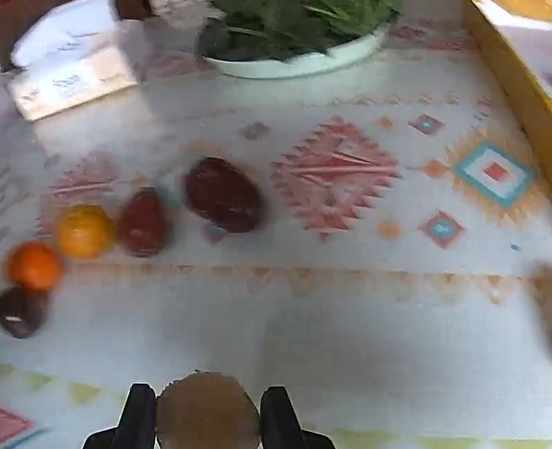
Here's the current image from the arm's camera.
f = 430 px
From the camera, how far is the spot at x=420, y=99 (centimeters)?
Around 27.3 cm.
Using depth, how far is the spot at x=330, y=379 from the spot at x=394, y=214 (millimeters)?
Straight line: 90 mm.
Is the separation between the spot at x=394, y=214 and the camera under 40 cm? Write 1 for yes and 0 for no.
1
